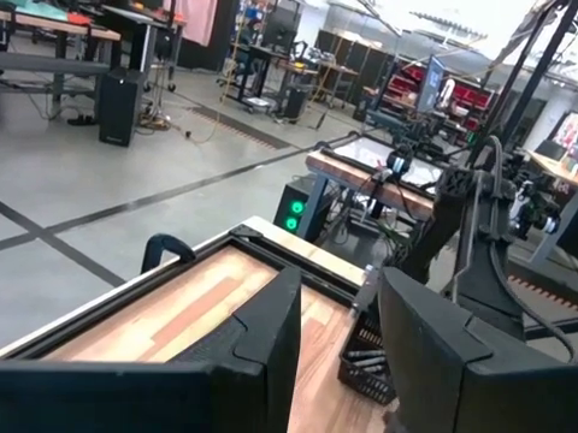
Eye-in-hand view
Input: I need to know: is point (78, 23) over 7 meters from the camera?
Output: no
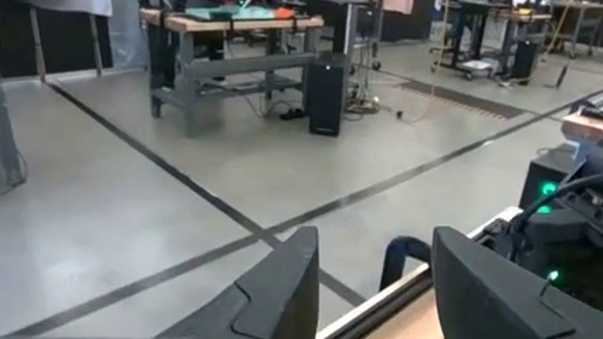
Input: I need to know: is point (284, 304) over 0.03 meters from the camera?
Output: yes
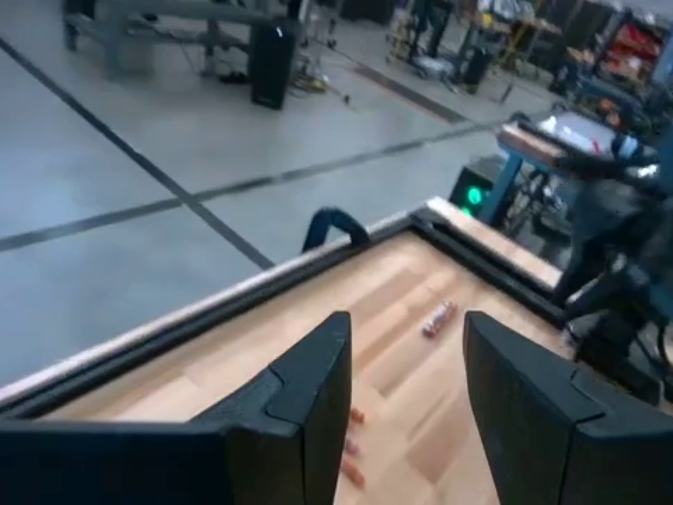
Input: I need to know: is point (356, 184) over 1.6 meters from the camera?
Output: yes
